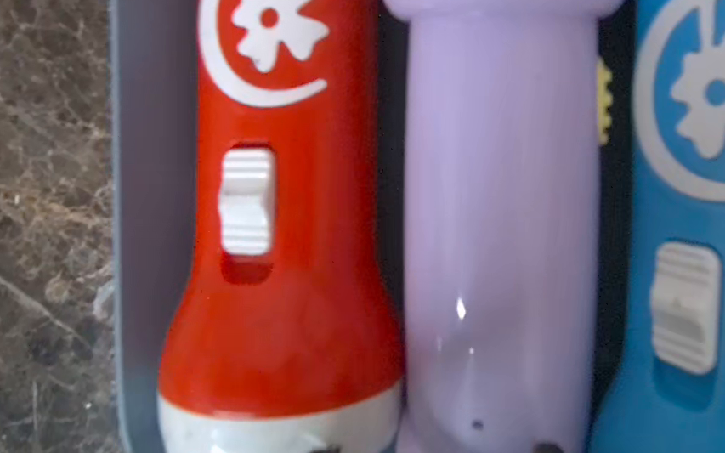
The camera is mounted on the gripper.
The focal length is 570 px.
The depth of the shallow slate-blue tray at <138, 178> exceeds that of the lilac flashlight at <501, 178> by 2.3 cm.
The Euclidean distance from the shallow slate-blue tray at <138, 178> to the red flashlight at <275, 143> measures 2.9 cm.
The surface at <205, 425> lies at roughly 10.9 cm from the camera.
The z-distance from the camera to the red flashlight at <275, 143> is 10.6 cm.
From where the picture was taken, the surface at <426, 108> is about 9.7 cm away.
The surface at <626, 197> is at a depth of 11.4 cm.
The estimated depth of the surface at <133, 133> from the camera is 11.4 cm.
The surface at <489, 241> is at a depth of 9.5 cm.
